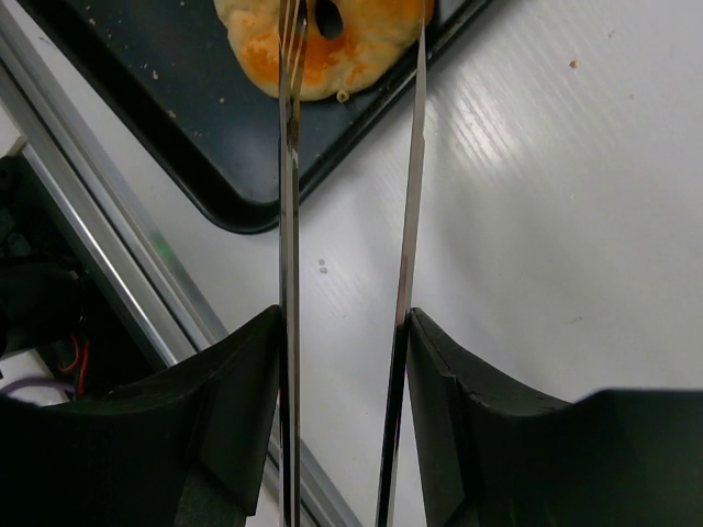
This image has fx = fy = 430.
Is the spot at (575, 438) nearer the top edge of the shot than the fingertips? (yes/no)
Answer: No.
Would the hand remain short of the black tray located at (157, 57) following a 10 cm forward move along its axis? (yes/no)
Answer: Yes.
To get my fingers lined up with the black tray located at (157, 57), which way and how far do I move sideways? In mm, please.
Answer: Left 120 mm.
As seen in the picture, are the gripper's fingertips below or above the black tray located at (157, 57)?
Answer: Below.
